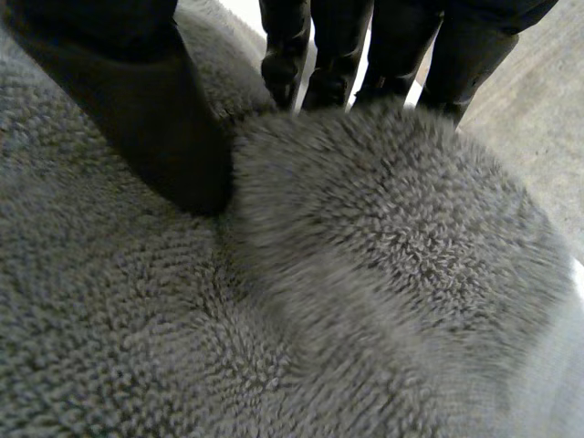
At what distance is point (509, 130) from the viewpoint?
0.545 metres

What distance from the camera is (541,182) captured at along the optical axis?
529 mm

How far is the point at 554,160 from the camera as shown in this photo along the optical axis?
0.514 meters

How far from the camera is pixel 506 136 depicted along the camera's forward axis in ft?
1.803

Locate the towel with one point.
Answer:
[365,274]

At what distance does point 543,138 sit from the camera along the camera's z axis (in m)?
0.519

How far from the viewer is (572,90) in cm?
48.8

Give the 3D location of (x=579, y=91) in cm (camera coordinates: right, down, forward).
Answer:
(39.5, -16.9, 48.3)

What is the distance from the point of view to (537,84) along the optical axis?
1.683 ft

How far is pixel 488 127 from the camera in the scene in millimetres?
564
